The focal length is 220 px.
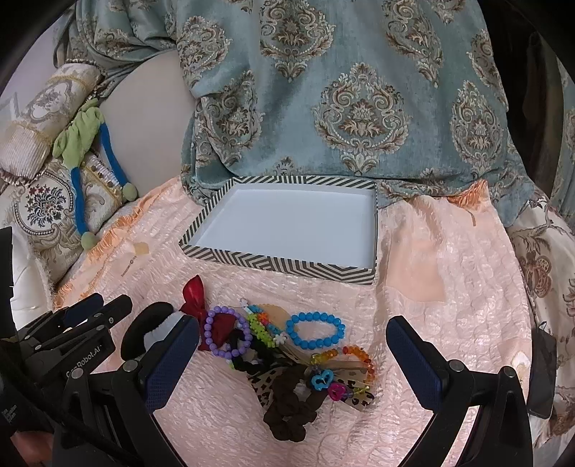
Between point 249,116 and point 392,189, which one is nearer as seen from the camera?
point 392,189

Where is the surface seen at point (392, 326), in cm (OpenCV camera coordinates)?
(5.0, 3.5, 9.6)

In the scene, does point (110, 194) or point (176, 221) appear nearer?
point (176, 221)

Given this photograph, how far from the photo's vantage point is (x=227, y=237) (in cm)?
40.9

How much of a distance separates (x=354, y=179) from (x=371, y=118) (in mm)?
149

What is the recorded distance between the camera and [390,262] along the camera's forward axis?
0.299 metres

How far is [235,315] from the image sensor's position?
267 millimetres

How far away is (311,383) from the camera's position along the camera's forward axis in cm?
19.2

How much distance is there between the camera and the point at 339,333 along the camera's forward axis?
24.7cm

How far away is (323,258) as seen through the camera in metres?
0.341

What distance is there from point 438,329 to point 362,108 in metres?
0.442

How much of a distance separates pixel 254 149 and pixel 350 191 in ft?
0.827

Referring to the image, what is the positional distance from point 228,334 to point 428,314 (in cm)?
25.8

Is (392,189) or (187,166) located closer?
(392,189)

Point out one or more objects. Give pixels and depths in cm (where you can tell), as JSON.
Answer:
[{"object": "blue bead bracelet", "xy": [316, 315]}, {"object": "brown scrunchie", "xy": [288, 413], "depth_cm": 17.2}, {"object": "red bow", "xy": [194, 295], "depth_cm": 28.3}, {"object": "striped shallow tray", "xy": [280, 266], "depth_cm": 31.8}, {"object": "orange bracelet", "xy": [363, 354]}, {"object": "purple bead bracelet", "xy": [207, 331]}]

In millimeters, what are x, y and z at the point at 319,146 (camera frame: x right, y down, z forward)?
(65, -241, 447)

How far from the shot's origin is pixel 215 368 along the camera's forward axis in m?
0.234

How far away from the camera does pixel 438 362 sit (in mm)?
62
